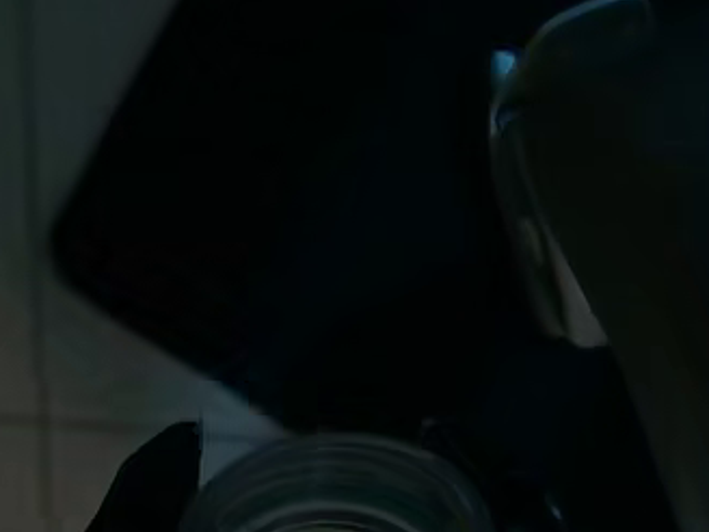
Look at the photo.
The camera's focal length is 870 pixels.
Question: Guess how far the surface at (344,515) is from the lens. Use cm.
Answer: I'd say 9 centimeters.

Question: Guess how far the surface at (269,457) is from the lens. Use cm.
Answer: I'd say 9 centimeters.

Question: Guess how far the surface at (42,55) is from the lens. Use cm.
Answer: I'd say 53 centimeters.

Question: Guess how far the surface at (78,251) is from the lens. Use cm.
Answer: I'd say 57 centimeters.

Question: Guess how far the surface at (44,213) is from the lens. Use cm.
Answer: I'd say 56 centimeters.

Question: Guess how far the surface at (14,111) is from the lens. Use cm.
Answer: I'd say 54 centimeters.

